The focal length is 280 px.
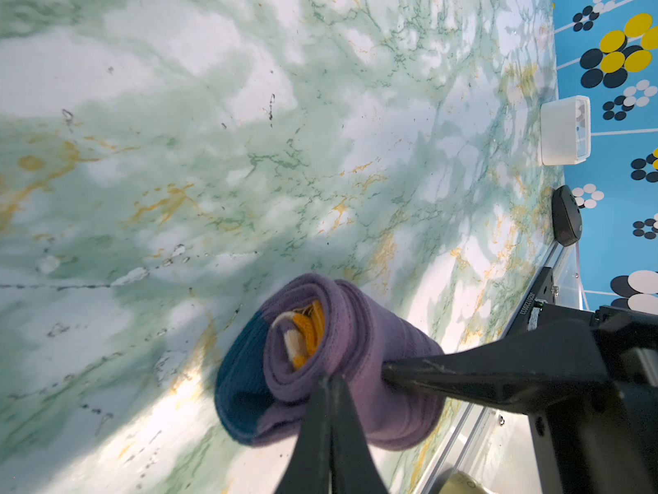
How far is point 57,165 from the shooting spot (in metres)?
0.09

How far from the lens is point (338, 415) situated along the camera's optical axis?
76mm

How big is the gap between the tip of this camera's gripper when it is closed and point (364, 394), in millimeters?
23

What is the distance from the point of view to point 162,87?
102 mm

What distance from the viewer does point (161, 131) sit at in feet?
0.34

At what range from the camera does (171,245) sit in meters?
0.11

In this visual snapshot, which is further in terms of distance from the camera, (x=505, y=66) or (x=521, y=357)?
(x=505, y=66)

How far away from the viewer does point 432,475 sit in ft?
0.82

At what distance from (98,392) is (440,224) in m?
0.23

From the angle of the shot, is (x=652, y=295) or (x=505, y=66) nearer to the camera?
(x=505, y=66)

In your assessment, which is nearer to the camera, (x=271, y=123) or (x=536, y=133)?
(x=271, y=123)

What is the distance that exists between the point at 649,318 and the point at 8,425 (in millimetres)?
214

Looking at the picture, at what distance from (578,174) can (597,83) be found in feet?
0.49

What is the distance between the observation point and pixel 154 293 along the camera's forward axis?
4.19 inches

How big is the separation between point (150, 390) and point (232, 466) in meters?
0.05

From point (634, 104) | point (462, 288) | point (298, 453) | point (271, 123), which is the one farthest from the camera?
point (634, 104)

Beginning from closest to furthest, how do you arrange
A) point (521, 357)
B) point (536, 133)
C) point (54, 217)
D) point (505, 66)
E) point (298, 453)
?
point (298, 453), point (54, 217), point (521, 357), point (505, 66), point (536, 133)

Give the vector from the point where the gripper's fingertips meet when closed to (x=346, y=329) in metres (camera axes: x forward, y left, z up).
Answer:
(0.013, -0.008, 0.015)

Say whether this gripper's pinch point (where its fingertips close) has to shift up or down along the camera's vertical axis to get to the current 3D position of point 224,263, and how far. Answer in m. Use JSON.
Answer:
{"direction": "up", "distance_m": 0.038}

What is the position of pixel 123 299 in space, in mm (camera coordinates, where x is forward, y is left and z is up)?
(101, 74, -17)

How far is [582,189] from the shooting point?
53.0cm

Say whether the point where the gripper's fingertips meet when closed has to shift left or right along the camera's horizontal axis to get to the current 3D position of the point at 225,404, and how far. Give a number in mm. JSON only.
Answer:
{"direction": "left", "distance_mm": 43}

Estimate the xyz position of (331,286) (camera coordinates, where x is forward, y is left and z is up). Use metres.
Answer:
(0.118, -0.001, -0.015)

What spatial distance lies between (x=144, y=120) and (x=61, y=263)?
0.173 ft

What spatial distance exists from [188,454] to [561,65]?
69.8 centimetres

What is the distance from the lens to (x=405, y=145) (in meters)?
0.20

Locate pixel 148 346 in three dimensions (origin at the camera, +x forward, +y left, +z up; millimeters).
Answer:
(107, 68, -35)
